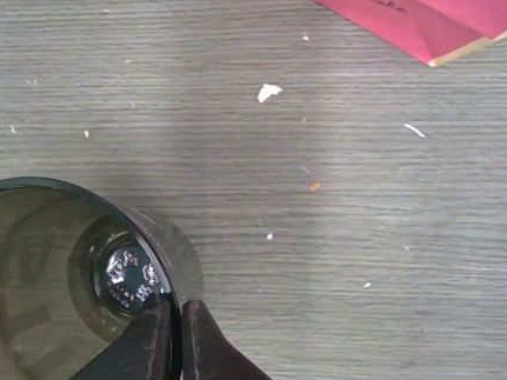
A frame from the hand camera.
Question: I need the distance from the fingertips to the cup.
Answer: 7.0cm

